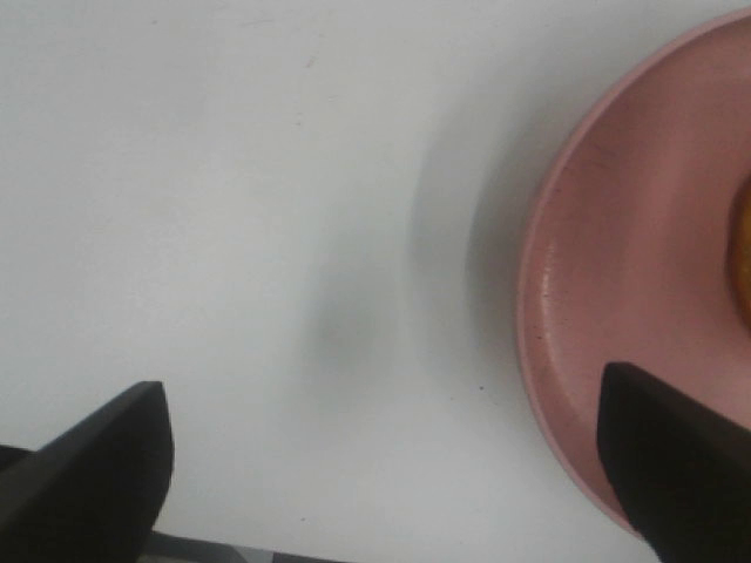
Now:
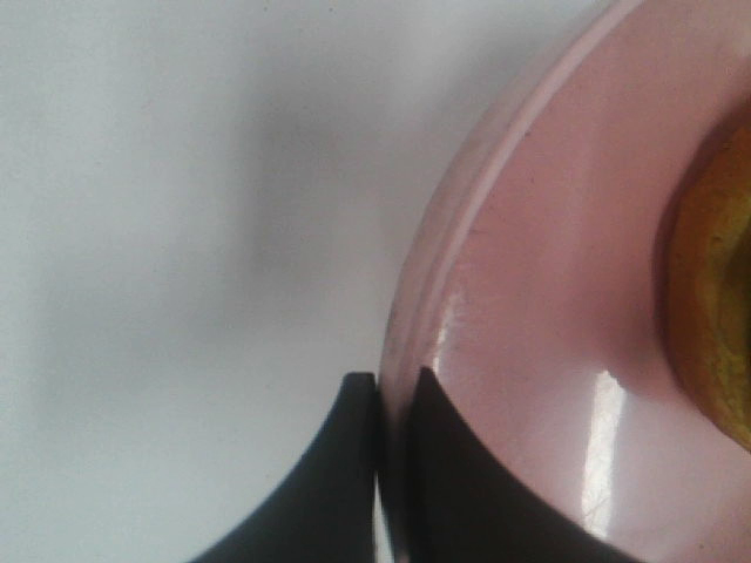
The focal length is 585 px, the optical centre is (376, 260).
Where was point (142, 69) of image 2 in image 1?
[392, 85]
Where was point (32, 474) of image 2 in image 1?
[289, 359]
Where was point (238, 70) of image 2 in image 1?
[457, 86]
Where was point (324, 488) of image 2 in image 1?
on the gripper
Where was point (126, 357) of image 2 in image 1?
[358, 286]
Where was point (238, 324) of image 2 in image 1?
[439, 276]
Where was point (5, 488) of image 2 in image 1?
[271, 365]
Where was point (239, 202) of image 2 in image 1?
[448, 182]
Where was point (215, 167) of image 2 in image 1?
[433, 154]
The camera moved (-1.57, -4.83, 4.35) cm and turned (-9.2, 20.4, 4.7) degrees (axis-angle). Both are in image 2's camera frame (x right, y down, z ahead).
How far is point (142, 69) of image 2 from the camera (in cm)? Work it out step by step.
In image 1: (392, 85)
Lens distortion: small
Corrected for the turn = (392, 85) rotated by (9.2, -20.4, -4.7) degrees = (149, -31)
Parallax in y = -31 − 69 = -100 px
Pixels from centre = -31 − 260 = -291 px
Depth = (focal length × move down − pixels from centre × move ahead) / parallax = (585 × (-4.83) − (-291) × 4.35) / (-100) = (-2825.55 − (-1265.85)) / (-100) = -1559.7 / (-100) = 15.6 cm
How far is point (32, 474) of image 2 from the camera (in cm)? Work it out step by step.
In image 1: (289, 359)
Lens distortion: small
Corrected for the turn = (289, 359) rotated by (9.2, -20.4, -4.7) degrees = (63, 286)
Parallax in y = 286 − 474 = -188 px
Pixels from centre = 286 − 260 = 26 px
Depth = (focal length × move down − pixels from centre × move ahead) / parallax = (585 × (-4.83) − 26 × 4.35) / (-188) = (-2825.55 − 113.1) / (-188) = -2938.65 / (-188) = 15.6 cm
